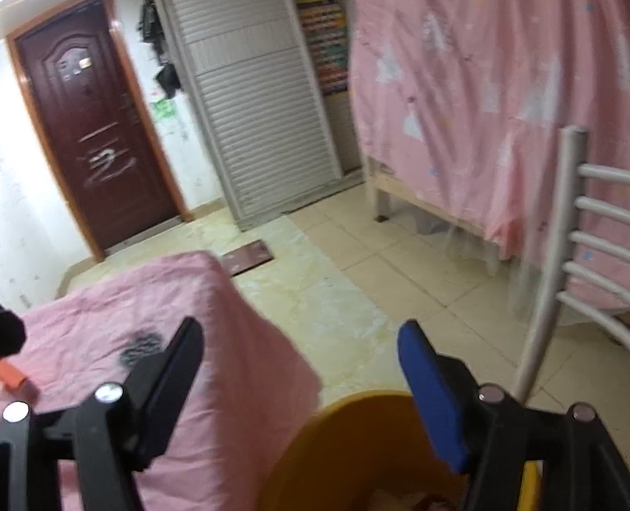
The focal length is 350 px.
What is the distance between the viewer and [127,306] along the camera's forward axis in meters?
0.345

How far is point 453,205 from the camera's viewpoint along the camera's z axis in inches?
48.89

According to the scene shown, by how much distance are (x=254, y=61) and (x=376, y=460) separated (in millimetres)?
2024

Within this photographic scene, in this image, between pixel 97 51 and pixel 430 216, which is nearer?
pixel 430 216

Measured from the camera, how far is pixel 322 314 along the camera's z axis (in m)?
1.385

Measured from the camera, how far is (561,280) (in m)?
0.307

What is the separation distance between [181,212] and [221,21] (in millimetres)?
1494

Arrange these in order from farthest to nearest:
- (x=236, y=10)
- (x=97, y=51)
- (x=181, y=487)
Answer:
(x=97, y=51) → (x=236, y=10) → (x=181, y=487)

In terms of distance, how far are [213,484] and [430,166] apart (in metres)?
1.311

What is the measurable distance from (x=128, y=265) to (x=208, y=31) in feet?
5.470

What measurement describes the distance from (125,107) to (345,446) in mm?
2702

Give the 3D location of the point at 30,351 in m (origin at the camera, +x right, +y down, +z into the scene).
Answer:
(-0.351, 0.126, 0.310)

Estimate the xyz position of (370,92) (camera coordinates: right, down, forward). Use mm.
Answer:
(261, -741, 1439)

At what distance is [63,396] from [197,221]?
244.3 centimetres

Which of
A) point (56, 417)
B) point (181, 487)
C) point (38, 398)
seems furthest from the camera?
point (38, 398)

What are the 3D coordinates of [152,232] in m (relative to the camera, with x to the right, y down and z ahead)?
(-1.309, -0.179, 2.573)

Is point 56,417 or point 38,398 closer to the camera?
point 56,417

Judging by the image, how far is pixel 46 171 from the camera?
1.985 metres

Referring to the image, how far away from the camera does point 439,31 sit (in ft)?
3.309

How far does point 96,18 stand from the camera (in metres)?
1.757

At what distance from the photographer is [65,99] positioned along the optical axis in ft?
6.257

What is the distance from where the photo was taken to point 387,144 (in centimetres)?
150.7
